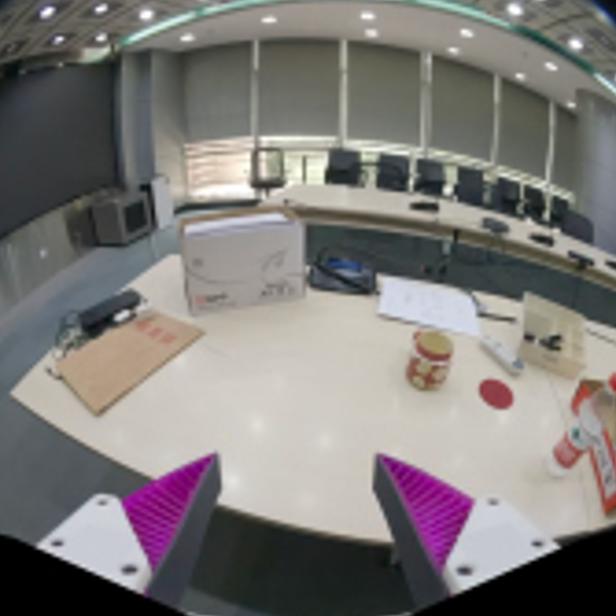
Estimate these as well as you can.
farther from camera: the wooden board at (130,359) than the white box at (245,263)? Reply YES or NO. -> NO
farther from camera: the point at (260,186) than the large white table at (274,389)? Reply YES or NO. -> YES
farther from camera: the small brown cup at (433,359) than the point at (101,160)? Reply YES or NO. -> NO
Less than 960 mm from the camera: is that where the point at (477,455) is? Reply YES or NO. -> YES
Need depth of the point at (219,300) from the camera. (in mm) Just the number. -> 819
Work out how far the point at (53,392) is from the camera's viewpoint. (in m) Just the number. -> 0.540
